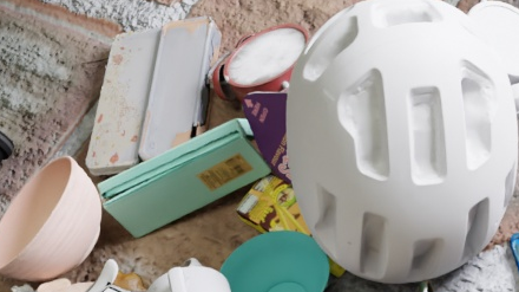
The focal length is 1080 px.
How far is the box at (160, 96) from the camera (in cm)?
133.6
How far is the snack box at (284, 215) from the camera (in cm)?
117.0
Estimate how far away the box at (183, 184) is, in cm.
120.9
